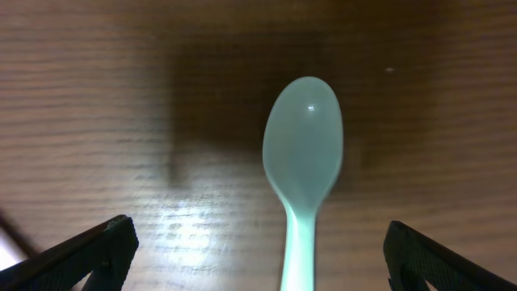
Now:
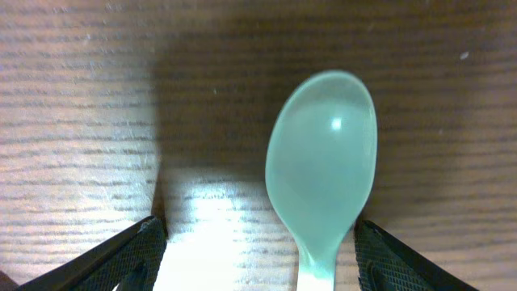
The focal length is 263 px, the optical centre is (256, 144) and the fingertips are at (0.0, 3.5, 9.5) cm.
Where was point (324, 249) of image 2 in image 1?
[305, 209]
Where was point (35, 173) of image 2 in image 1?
[78, 158]
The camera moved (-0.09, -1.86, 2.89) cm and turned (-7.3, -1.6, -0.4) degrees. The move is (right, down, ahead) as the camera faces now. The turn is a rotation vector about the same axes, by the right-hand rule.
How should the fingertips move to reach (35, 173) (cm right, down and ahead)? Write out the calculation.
In image 1: (78, 158)
Lens distortion: small
Corrected for the turn = (78, 158) rotated by (7.3, 1.6, 0.4) degrees = (88, 123)
Shift in x = 88 - 35 = 53 px
Pixels from centre = 88 - 256 = -168 px
Depth = (focal length * move right - pixels from centre * move ahead) / shift = (263 * (-0.09) - (-168) * 2.89) / 53 = (-23.67 - (-485.52)) / 53 = 461.85 / 53 = 8.7 cm
Right of the camera = (x - centre x) * depth / focal length = (35 - 256) * 8.7 / 263 = -7.3 cm
Down from the camera = (y - centre y) * depth / focal length = (173 - 144) * 8.7 / 263 = 1.0 cm
Offset = (right, down, depth) - fingertips = (-7.3, 1.0, 8.7) - (0.0, 3.5, 9.5) = (-7.3, -2.5, -0.8) cm
Would closing now pinch that exact spot? no
